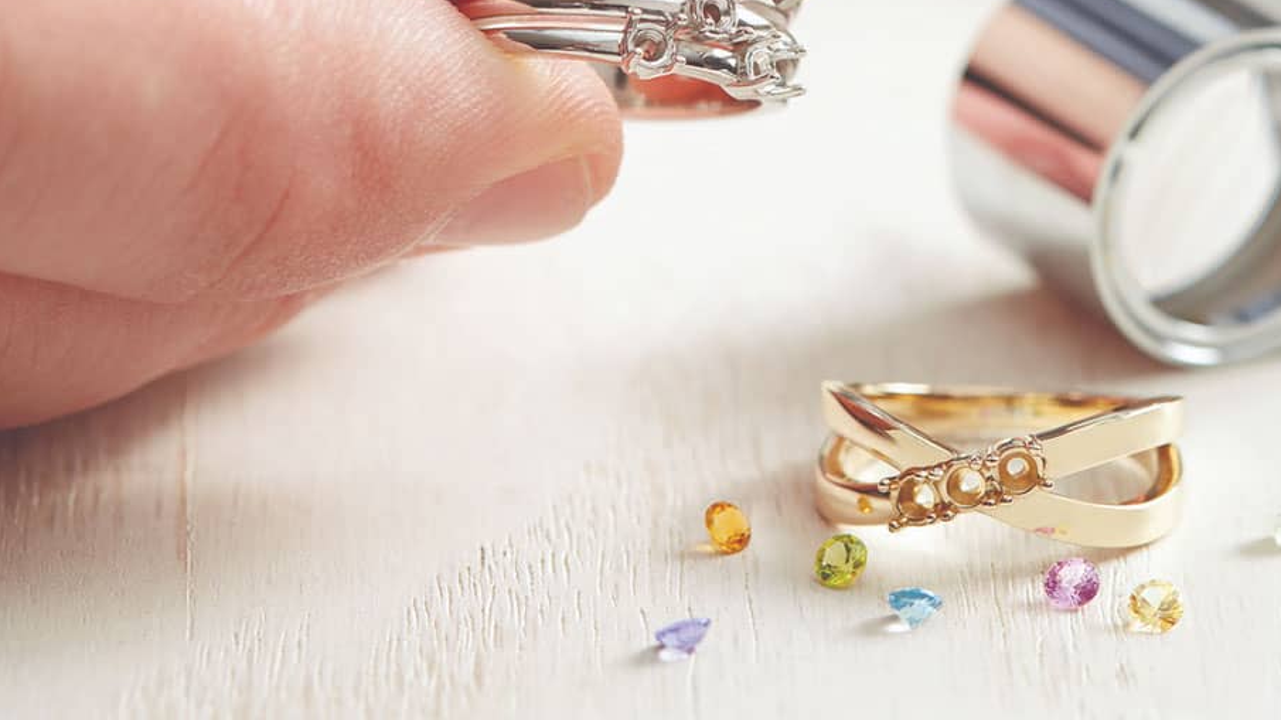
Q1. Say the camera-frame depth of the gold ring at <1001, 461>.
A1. 16.4 centimeters

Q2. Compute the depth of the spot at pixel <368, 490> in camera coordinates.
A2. 17.0 centimeters

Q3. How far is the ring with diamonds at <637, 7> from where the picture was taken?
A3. 16.1 centimeters

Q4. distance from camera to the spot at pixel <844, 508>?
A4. 16.7 centimeters

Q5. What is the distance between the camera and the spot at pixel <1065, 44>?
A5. 18.1 centimeters

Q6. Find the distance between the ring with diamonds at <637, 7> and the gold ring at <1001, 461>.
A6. 3.1 centimeters

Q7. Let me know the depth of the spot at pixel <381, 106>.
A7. 15.8 centimeters

